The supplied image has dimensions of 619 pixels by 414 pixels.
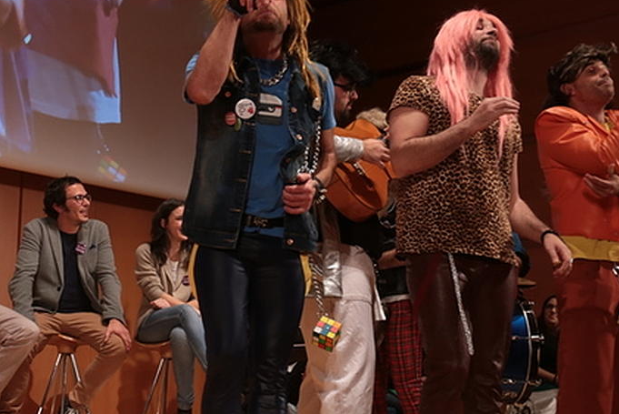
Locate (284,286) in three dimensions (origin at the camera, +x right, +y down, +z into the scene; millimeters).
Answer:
(-64, 194, 2492)

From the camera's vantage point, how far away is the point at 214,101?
255 cm

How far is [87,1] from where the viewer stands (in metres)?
5.96

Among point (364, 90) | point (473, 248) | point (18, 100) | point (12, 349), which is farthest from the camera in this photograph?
point (364, 90)

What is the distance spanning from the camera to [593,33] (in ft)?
21.9

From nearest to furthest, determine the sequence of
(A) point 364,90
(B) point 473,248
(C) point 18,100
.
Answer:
(B) point 473,248 < (C) point 18,100 < (A) point 364,90

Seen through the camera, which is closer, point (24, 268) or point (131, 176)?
point (24, 268)

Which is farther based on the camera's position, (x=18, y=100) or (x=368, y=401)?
(x=18, y=100)

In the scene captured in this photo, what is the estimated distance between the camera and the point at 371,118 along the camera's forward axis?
3.93 meters

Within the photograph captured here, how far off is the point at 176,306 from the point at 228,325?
2.85 metres

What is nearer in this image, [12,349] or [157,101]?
[12,349]

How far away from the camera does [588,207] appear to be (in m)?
3.29

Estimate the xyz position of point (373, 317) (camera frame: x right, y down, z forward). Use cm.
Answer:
(20, 36, 334)

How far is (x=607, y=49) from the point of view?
11.5ft

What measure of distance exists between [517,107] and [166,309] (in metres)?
2.80

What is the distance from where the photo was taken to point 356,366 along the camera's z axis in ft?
10.5

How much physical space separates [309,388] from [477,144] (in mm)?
944

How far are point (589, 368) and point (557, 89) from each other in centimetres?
95

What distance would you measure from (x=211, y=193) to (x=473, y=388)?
1.02m

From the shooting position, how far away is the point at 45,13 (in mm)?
5692

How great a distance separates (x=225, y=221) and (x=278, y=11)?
57 centimetres

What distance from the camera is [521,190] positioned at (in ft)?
22.0

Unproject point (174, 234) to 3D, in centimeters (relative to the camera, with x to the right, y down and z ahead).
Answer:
(-77, 16, 576)
